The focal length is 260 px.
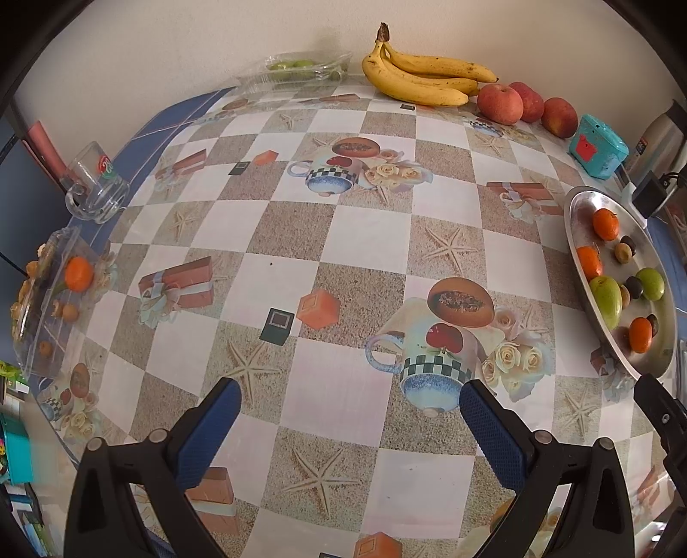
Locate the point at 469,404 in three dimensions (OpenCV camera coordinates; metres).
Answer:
(0.051, 0.043, 0.098)

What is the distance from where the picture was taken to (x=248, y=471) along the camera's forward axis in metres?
0.141

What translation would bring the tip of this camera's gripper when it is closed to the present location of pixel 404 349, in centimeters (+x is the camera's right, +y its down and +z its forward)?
(3.7, -0.4, 3.8)

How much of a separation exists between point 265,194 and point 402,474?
10.26 inches

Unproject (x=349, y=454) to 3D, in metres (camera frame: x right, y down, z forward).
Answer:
(0.001, 0.095, 0.145)

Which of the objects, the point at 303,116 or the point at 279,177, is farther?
the point at 303,116

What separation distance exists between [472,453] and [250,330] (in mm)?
176

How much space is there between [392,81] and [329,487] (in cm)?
46.3

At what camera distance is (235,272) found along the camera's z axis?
0.659ft

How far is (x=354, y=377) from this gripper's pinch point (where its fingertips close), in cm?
3.6

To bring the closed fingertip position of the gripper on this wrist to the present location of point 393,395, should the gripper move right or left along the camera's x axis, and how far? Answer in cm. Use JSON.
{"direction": "right", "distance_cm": 2.9}

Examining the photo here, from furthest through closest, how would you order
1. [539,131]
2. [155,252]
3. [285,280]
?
[539,131]
[155,252]
[285,280]

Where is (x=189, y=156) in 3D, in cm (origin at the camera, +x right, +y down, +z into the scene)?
(-22.4, -20.6, 28.1)

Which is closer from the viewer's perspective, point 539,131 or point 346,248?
point 346,248

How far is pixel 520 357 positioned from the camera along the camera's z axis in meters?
0.160

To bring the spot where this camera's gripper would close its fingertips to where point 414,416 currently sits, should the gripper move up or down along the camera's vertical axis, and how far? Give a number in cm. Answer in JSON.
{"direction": "down", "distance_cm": 3.7}

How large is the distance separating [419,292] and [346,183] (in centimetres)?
12.6

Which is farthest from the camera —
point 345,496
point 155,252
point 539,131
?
point 539,131

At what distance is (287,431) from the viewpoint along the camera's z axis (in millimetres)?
153

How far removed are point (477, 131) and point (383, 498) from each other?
15.82 inches

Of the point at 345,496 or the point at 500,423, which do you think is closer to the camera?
the point at 500,423

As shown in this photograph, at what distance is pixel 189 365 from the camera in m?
0.172

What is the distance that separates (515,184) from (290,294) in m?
0.262

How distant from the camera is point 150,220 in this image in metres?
0.239

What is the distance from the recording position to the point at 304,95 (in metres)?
0.328

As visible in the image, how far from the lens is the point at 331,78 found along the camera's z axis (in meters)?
0.358

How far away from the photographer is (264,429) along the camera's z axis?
15.3 cm
